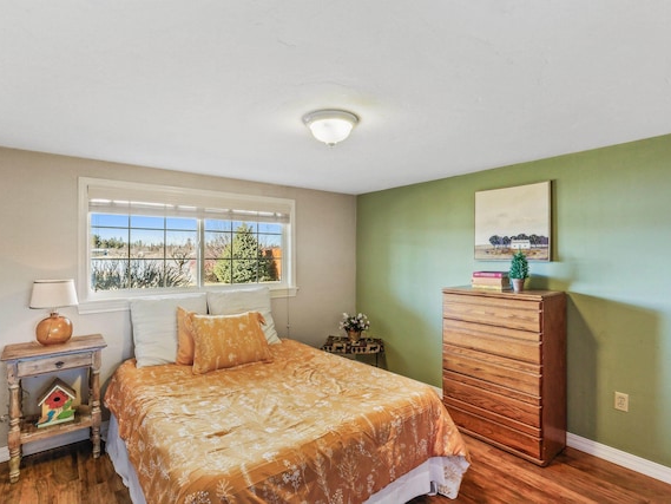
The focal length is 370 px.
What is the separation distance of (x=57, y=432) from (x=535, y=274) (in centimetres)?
364

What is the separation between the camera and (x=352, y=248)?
15.1 ft

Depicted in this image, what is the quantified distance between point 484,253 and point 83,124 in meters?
3.10

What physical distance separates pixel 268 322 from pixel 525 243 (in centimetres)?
233

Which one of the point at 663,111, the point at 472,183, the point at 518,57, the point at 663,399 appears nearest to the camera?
the point at 518,57

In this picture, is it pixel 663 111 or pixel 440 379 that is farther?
pixel 440 379

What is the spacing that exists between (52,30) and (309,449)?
1888 mm

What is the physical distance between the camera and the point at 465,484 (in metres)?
2.32

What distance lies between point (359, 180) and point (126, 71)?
96.2 inches

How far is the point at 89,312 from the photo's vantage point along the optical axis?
9.30ft

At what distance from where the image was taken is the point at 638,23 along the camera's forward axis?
121cm

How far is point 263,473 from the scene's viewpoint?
1.49 m

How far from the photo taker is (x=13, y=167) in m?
2.58

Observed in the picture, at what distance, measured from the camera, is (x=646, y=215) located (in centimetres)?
243

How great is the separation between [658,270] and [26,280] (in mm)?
4301

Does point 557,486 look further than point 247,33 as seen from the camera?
Yes

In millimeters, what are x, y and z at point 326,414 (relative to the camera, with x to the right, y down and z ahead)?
(-50, 858, 1941)

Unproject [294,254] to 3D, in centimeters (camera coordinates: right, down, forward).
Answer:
(-46, 2, 405)

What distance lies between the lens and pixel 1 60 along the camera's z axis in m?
1.43

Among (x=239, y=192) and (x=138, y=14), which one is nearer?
(x=138, y=14)

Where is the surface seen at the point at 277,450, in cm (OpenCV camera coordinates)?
(-25, 86, 160)

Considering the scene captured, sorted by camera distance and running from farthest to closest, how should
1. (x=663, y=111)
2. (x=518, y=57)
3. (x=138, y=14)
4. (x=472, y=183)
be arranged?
(x=472, y=183), (x=663, y=111), (x=518, y=57), (x=138, y=14)

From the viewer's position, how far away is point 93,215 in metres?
2.98
